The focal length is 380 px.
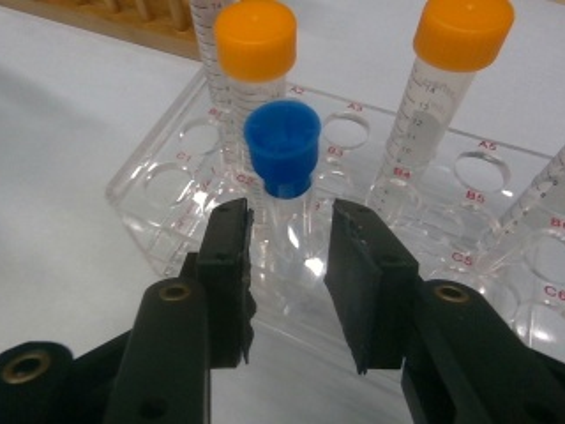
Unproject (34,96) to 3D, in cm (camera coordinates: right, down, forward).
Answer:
(-17.2, -8.0, 25.0)

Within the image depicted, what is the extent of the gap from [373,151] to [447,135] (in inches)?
1.07

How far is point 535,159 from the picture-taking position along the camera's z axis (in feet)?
0.444

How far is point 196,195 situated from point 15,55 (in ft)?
0.821

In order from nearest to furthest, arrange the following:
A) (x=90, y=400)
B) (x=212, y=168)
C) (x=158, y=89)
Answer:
(x=90, y=400) < (x=212, y=168) < (x=158, y=89)

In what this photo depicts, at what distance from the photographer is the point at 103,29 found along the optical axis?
279 millimetres

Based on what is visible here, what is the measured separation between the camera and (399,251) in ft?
0.261

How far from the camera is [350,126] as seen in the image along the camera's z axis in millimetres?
147

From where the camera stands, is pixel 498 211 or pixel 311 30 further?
pixel 311 30

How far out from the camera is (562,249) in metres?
0.120

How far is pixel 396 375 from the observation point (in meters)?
0.167

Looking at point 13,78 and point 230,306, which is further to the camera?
point 13,78

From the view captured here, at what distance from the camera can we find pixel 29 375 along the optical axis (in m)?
0.052

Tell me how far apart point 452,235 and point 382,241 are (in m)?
0.050

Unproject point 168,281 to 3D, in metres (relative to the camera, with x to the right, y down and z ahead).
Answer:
(-0.022, 0.013, 0.073)

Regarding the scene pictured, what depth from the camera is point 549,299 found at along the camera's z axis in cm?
11.2

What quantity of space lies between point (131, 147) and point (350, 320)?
188 millimetres
